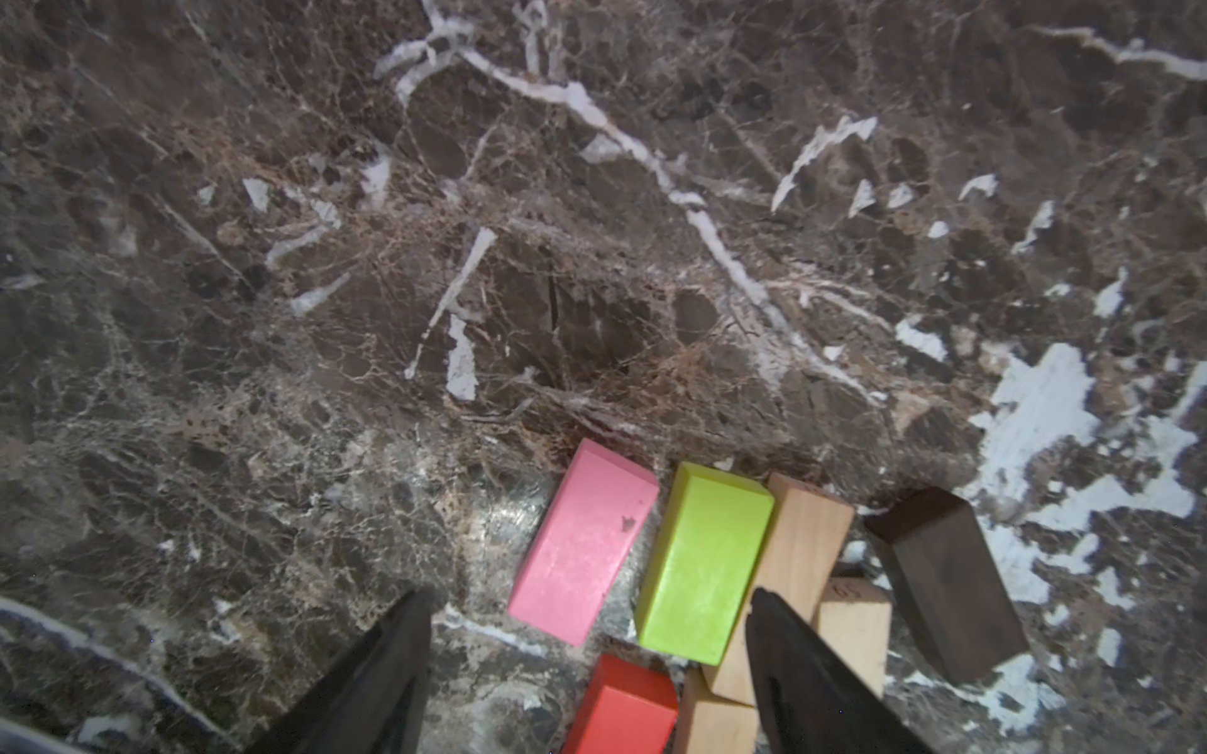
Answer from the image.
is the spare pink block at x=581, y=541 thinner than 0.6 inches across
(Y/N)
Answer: N
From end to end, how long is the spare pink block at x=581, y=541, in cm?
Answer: 6.2 centimeters
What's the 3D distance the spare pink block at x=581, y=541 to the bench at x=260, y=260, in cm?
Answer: 13.9 centimeters
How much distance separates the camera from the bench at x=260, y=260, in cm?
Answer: 14.2 centimeters
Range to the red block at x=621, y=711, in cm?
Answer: 14.8 centimeters
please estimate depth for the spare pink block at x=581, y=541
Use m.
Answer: 0.140 meters
